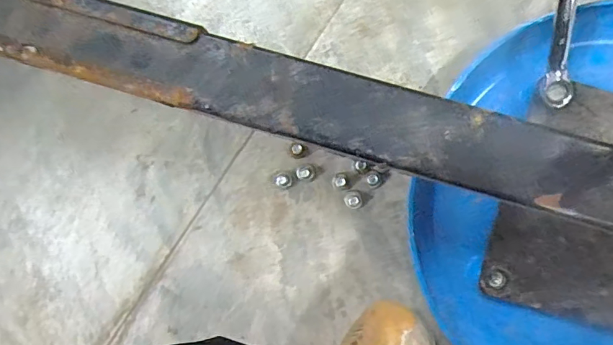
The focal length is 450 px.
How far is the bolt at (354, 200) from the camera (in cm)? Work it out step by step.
Endpoints: (343, 200), (363, 200)
Physical span ≈ 1.5 cm
Apparent span = 363 - 343 = 20 px
Distance = focal length * physical span / apparent span = 450 * 1.5 / 20 = 33.8 cm
